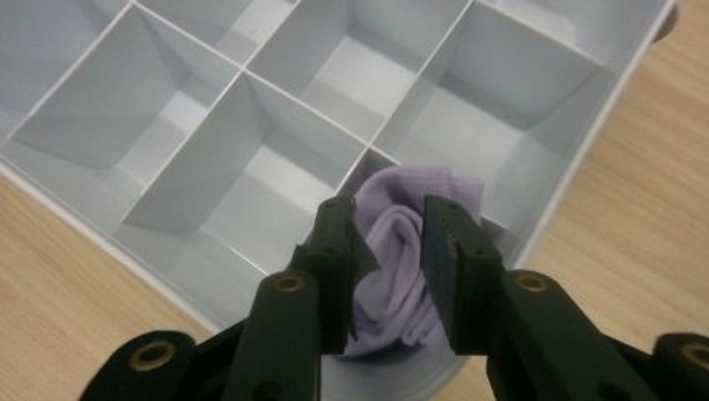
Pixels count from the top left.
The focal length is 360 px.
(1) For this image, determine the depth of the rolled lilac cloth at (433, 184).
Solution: 97 mm
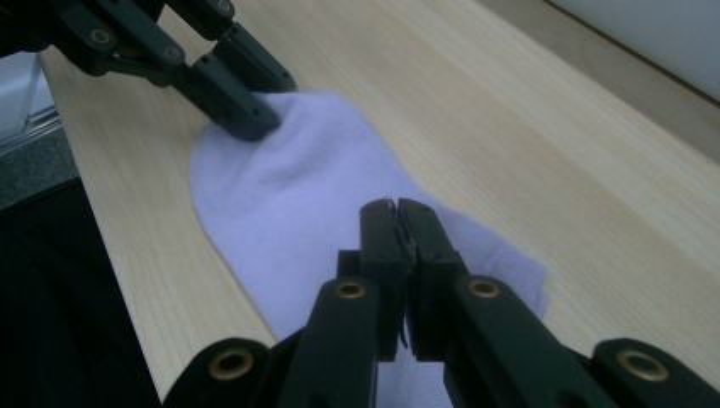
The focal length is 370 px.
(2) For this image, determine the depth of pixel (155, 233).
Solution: 157 mm
